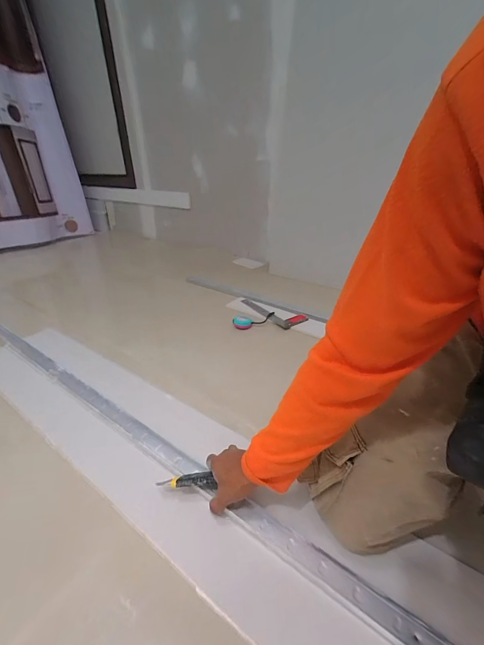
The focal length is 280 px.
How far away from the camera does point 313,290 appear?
57.81 inches

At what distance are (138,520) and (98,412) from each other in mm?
287

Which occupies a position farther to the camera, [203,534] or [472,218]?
[203,534]

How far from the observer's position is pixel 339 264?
1.760 meters

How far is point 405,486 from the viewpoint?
385 mm

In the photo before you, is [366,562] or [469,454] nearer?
[469,454]

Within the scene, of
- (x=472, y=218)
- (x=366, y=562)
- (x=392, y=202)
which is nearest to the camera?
(x=472, y=218)

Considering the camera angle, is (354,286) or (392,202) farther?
(354,286)

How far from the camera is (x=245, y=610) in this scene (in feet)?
1.316

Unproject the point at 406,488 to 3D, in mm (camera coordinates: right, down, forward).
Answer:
(222, 224, 385)

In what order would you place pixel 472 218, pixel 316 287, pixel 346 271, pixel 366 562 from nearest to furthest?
pixel 472 218, pixel 366 562, pixel 316 287, pixel 346 271

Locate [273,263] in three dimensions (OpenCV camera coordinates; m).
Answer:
(0.189, -0.361, 1.728)

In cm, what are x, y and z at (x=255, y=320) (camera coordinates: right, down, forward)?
(5.4, -0.6, 111.9)

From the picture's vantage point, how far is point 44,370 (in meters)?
0.832

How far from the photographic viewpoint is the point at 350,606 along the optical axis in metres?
0.388

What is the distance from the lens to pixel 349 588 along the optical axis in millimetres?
401

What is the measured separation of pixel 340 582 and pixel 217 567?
0.598 feet

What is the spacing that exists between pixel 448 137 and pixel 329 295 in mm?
1284

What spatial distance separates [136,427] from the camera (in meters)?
0.648

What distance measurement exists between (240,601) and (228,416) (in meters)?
0.343

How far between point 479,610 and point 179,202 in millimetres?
2409

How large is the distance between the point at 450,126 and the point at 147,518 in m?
0.633

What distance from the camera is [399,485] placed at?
387mm
